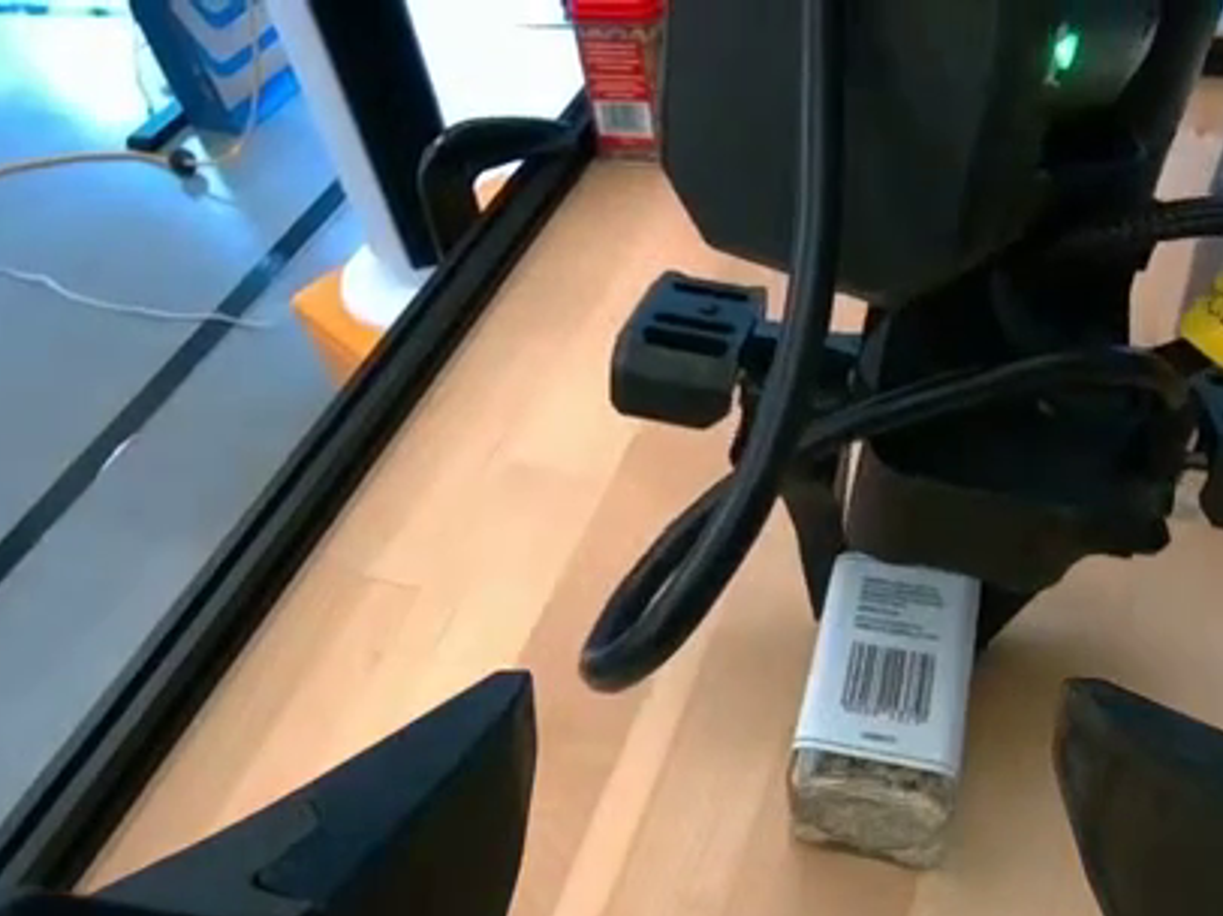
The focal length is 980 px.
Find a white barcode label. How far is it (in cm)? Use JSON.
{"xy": [887, 703], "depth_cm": 25.4}
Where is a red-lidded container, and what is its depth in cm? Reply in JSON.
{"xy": [631, 122], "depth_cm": 49.7}
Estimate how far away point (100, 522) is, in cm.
165.9
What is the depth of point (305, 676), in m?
0.335
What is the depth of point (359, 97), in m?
1.235
